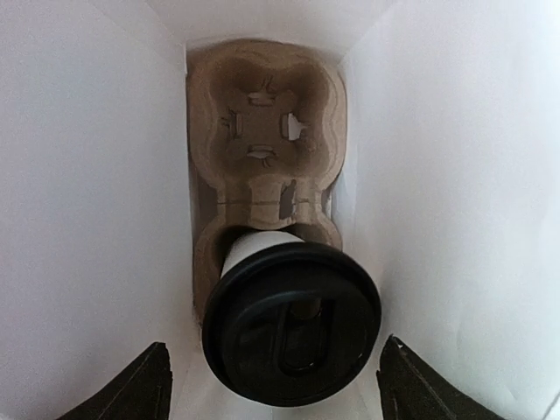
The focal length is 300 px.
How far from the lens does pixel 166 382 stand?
0.09 metres

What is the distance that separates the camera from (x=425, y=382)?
0.06 m

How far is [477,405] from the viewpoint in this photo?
0.163ft

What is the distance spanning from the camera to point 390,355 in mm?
86

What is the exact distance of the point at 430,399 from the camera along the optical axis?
2.30 inches

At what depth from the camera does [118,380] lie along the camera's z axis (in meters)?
0.07

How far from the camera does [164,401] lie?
3.28 inches
